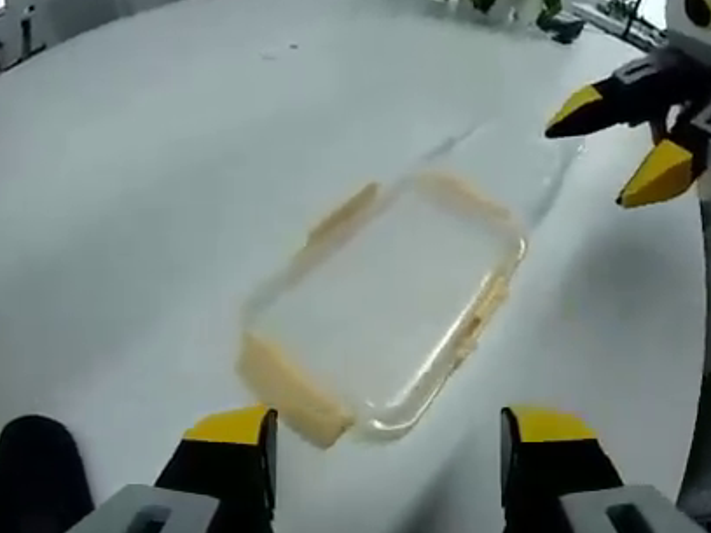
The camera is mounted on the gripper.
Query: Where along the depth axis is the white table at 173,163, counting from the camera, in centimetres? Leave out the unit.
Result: 27.4
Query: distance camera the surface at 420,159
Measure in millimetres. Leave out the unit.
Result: 287
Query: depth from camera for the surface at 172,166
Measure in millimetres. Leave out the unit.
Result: 271
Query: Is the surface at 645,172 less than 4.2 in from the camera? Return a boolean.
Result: False
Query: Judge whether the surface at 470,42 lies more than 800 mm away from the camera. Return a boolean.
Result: False
